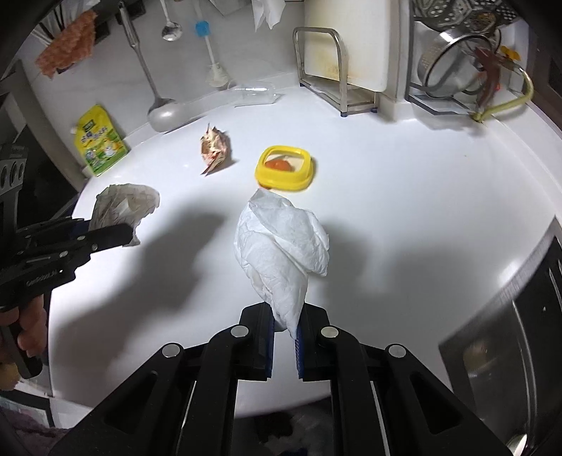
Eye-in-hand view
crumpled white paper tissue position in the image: <282, 246>
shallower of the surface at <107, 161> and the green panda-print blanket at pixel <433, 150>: green panda-print blanket not visible
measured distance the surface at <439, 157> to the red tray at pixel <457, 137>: can't see any red tray
